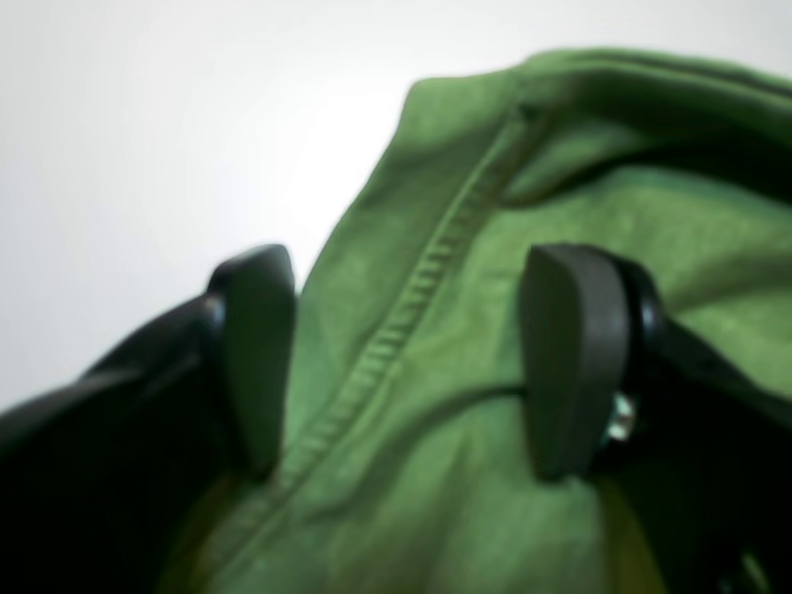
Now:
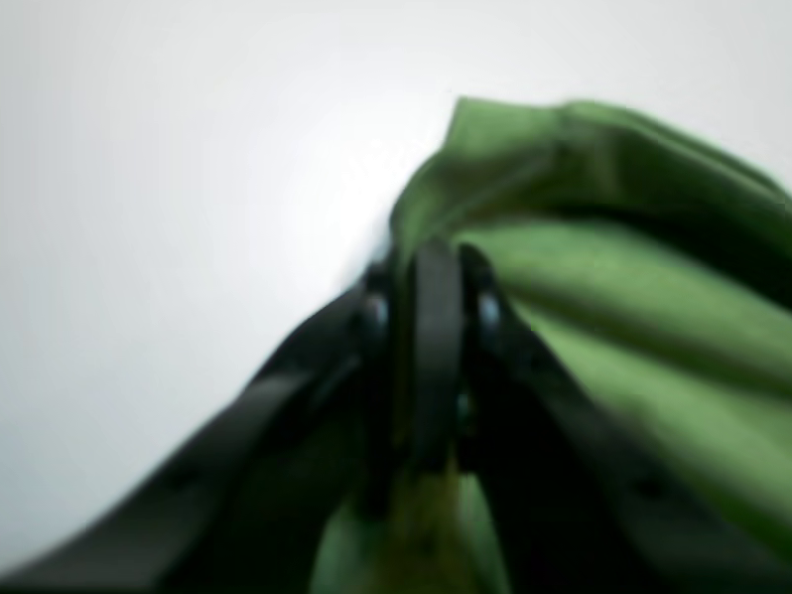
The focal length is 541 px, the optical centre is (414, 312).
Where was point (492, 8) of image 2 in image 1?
[192, 44]
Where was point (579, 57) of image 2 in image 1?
[316, 68]
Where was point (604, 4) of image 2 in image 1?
out of view
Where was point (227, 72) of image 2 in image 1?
out of view
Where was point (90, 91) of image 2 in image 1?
out of view
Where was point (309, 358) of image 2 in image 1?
on the gripper
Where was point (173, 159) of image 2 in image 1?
out of view
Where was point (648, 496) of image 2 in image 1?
on the gripper
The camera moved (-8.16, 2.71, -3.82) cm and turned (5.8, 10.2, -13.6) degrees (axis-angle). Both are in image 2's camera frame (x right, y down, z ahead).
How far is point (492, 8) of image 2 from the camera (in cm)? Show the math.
Same point in image 1: (192, 44)
Lens distortion: small
With the camera's turn undone = (192, 44) rotated by (-5.8, -10.2, 13.6) degrees = (153, 34)
Disparity in x = 153 - 492 = -339 px
Pixels from centre = 153 - 414 = -261 px
Depth = (focal length * move right - pixels from centre * move ahead) / disparity = (541 * (-8.16) - (-261) * (-3.82)) / (-339) = (-4414.56 - 997.02) / (-339) = -5411.58 / (-339) = 16.0 cm
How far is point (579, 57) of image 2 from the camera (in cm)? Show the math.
Same point in image 1: (316, 68)
Lens distortion: small
With the camera's turn undone = (316, 68) rotated by (-5.8, -10.2, 13.6) degrees = (274, 96)
Disparity in x = 274 - 579 = -305 px
Pixels from centre = 274 - 414 = -140 px
Depth = (focal length * move right - pixels from centre * move ahead) / disparity = (541 * (-8.16) - (-140) * (-3.82)) / (-305) = (-4414.56 - 534.8) / (-305) = -4949.36 / (-305) = 16.2 cm
